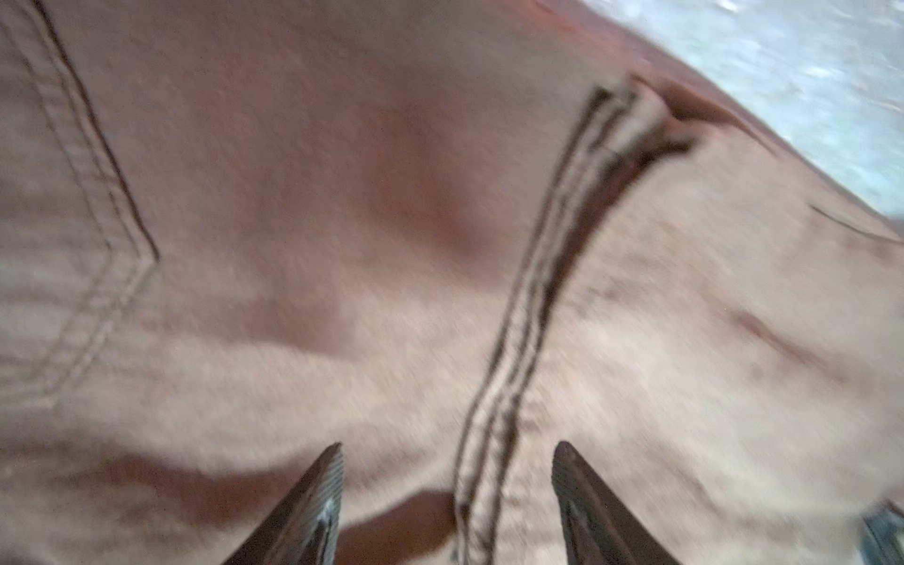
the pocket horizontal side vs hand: left
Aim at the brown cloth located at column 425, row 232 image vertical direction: up
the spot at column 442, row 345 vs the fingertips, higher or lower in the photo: higher
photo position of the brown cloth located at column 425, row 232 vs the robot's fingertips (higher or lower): higher
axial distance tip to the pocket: 30 millimetres
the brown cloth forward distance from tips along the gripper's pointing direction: 57 millimetres
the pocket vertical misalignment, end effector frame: 53 millimetres up
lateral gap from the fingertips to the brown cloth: 8 millimetres to the left
